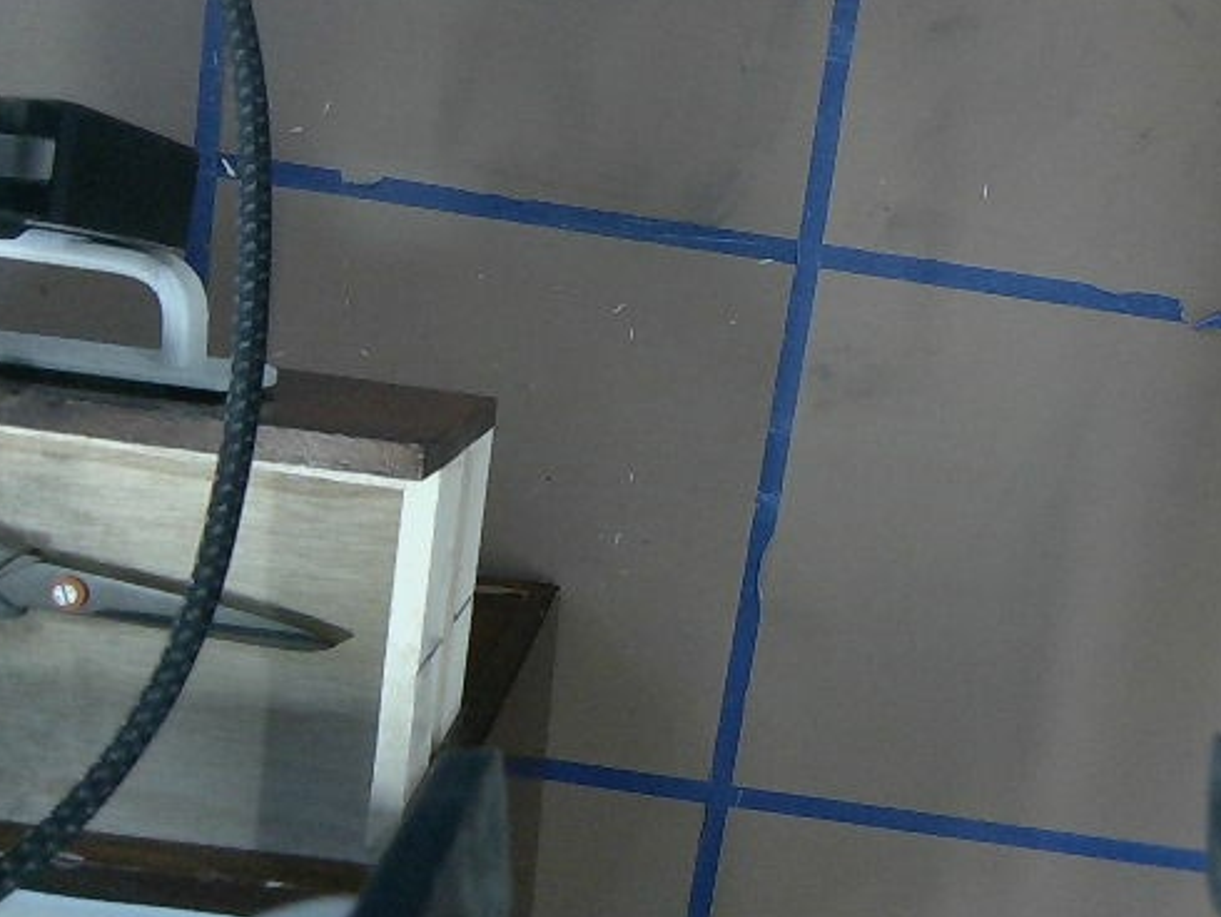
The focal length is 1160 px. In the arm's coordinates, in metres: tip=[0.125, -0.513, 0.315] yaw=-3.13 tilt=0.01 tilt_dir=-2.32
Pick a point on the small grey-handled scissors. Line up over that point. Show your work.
Small grey-handled scissors: pixel (6, 579)
Spot straight below the gripper: (795, 412)
Error right in the picture ≈ -0.235 m
Error up in the picture ≈ -0.023 m
Picture right, in the arm's axes = (cos(yaw), sin(yaw)) = (cos(-3.13), sin(-3.13)) = (-1.000, -0.012)
Picture up, in the arm's axes = (-sin(yaw), cos(yaw)) = (0.012, -1.000)
Move = error right × picture right + error up × picture up = -0.235 × (-1.000, -0.012) + (-0.023) × (0.012, -1.000) = (0.235, 0.026) m
Target = tip + move = (0.125, -0.513) + (0.235, 0.026) = (0.360, -0.487) m
Distance to move = √(0.235² + 0.026²) = 0.236 m
Lined up already (within 0.02 m)? 0.236 ≥ 0.02, so no
